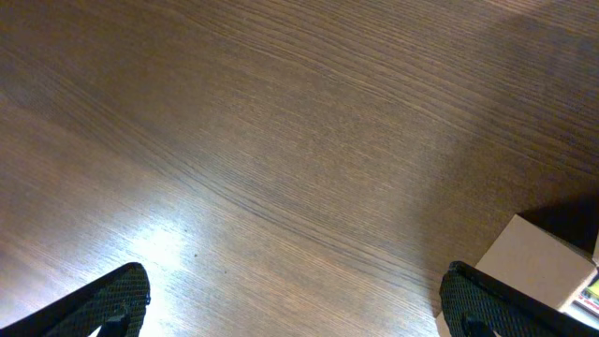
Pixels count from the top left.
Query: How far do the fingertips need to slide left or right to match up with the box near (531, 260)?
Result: About 17.6 centimeters to the right, I think.
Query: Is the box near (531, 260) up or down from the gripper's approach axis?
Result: It's down in the gripper's frame.
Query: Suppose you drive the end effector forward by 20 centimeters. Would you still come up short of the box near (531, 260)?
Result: No
